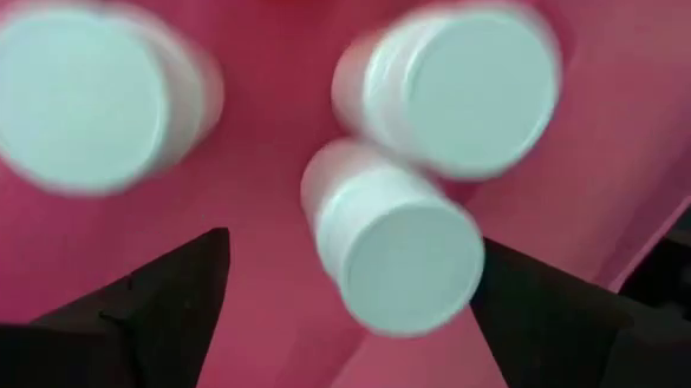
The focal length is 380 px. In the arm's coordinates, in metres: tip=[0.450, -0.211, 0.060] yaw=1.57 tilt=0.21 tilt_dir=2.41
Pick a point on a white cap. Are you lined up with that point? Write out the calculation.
White cap: pixel (398, 238)
Where the gripper would land: (351, 252)
Gap right in the image ≈ 0.005 m
Gap up in the image ≈ 0.012 m
Image right, in the arm's axes = (cos(yaw), sin(yaw)) = (cos(1.57), sin(1.57)) = (0.001, 1.000)
Image up, in the arm's axes = (-sin(yaw), cos(yaw)) = (-1.000, 0.001)
Move = gap right · image right + gap up · image up = 0.005 · (0.001, 1.000) + 0.012 · (-1.000, 0.001) = (-0.012, 0.005) m
Target = tip + move = (0.450, -0.211) + (-0.012, 0.005) = (0.438, -0.206) m
Length of the move = √((-0.012)² + 0.005²) = 0.013 m
Lined up (within 0.02 m)? 0.013 < 0.02, so yes
